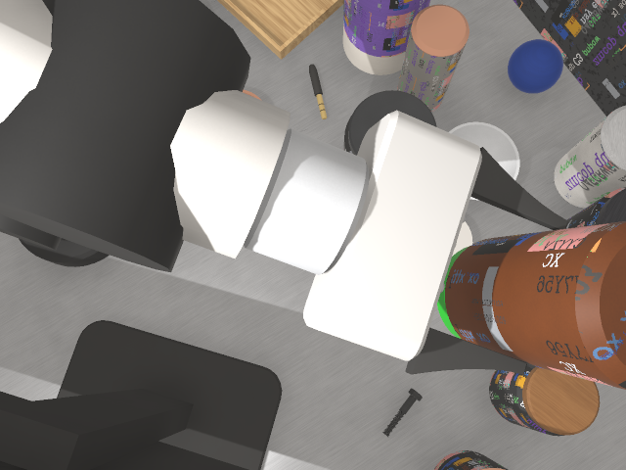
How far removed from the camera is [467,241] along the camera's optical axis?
60.2 cm

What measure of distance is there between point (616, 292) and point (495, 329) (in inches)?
2.96

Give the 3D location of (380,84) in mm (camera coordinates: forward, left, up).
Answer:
(665, -78, 172)

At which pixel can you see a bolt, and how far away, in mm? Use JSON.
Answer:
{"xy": [403, 410], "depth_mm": 576}

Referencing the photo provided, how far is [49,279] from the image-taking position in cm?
62.8

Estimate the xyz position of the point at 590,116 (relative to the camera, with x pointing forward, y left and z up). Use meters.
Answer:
(0.648, -0.309, 0.132)

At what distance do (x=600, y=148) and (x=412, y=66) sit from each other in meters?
0.19

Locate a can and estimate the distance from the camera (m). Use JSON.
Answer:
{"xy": [433, 53], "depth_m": 0.527}

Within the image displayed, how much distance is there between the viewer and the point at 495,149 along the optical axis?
63.2 centimetres

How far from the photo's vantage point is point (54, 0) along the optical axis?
0.738 ft

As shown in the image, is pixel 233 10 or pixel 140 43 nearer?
pixel 140 43

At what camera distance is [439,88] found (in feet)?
1.95

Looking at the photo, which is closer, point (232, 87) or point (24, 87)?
point (24, 87)

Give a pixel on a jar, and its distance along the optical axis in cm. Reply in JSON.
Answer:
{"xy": [545, 400], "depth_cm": 47.2}

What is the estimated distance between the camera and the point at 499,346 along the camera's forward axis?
0.30 m

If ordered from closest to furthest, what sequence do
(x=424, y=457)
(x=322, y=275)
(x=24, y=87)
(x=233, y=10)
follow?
(x=24, y=87) → (x=322, y=275) → (x=424, y=457) → (x=233, y=10)

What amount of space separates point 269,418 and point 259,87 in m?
0.36

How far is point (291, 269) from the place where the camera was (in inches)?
24.45

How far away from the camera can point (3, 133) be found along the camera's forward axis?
20.9cm

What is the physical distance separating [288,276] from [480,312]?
340 millimetres
